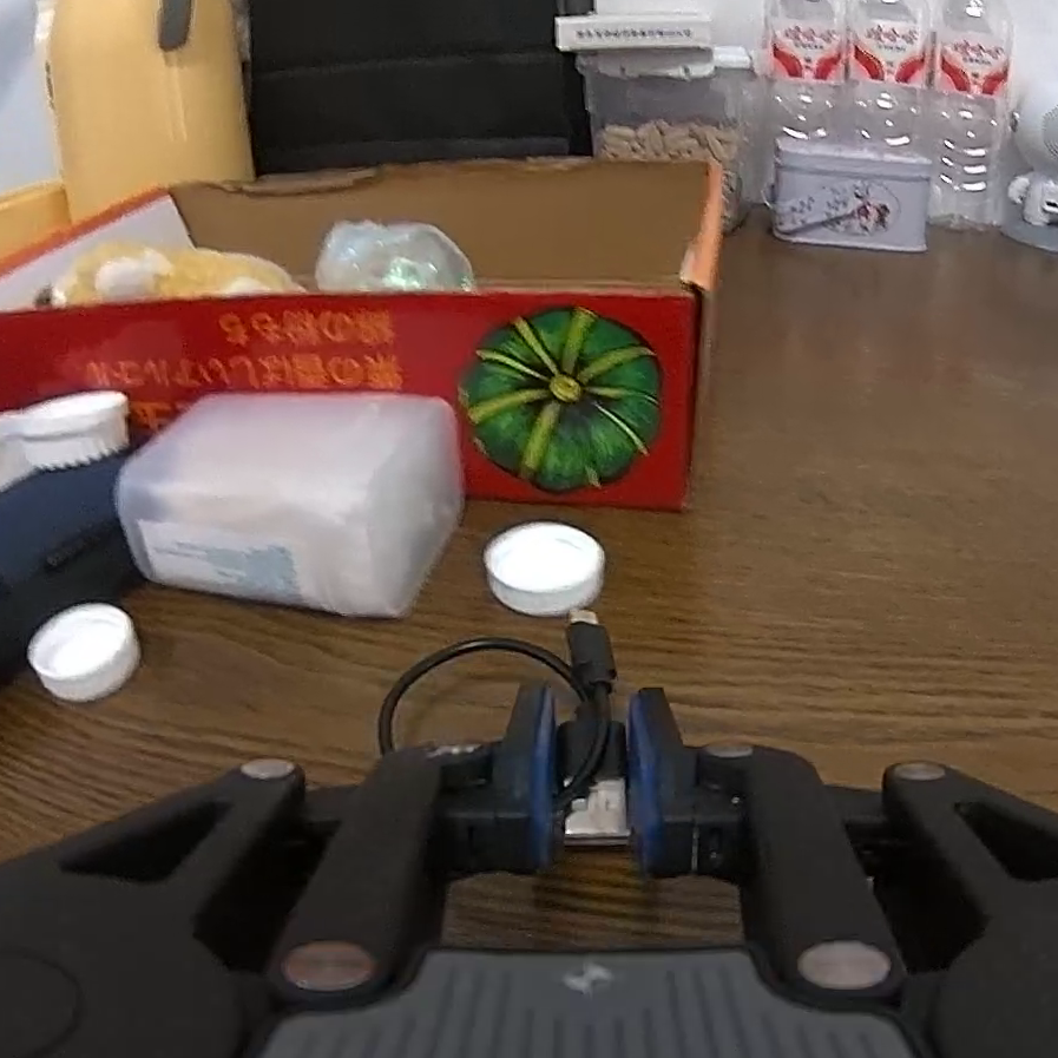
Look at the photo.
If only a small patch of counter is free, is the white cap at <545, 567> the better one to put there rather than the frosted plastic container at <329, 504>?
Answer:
yes
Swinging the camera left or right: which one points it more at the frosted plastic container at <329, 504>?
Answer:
left
